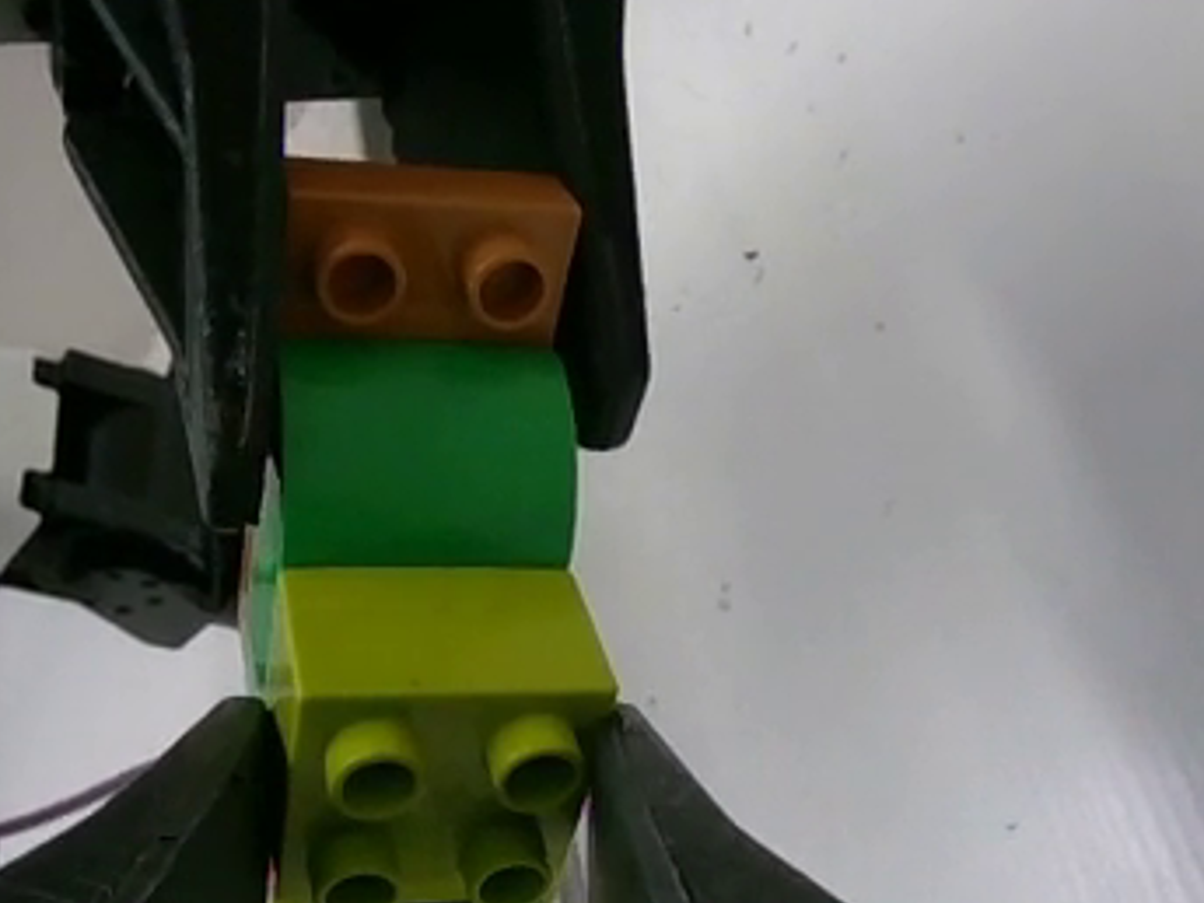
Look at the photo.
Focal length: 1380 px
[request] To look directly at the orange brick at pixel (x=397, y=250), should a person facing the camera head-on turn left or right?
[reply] Right.
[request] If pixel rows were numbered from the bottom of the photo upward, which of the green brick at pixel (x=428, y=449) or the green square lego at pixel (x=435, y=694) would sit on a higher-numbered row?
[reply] The green brick.
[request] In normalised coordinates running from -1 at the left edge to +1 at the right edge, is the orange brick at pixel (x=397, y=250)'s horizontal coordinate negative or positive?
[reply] Negative.
